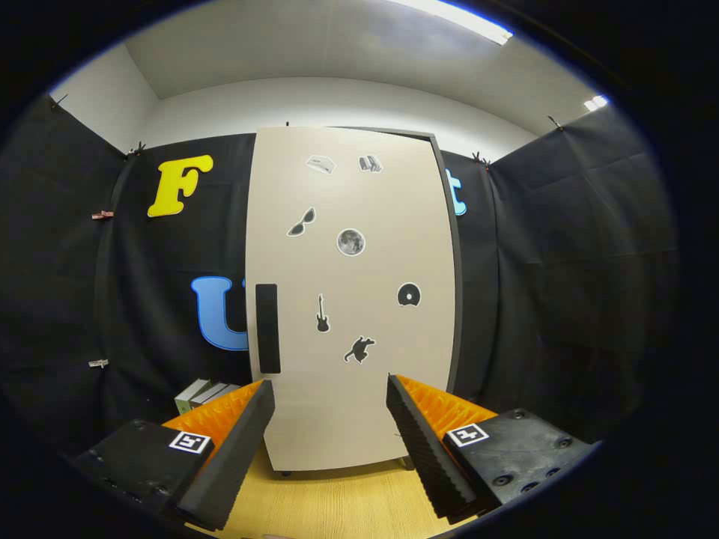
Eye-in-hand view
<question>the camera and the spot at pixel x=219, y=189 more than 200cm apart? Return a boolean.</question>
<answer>false</answer>
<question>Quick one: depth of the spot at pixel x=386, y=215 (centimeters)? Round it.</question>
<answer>It's roughly 38cm from the lens.</answer>
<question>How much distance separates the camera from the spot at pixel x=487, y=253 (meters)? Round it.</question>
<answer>About 1.13m.</answer>
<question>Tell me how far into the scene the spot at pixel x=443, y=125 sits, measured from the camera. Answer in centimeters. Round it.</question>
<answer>It's roughly 119cm from the lens.</answer>
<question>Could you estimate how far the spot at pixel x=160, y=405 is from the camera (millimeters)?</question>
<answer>It's 570mm away.</answer>
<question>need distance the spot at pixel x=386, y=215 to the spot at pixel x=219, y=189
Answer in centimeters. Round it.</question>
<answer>Estimated: 69cm.</answer>
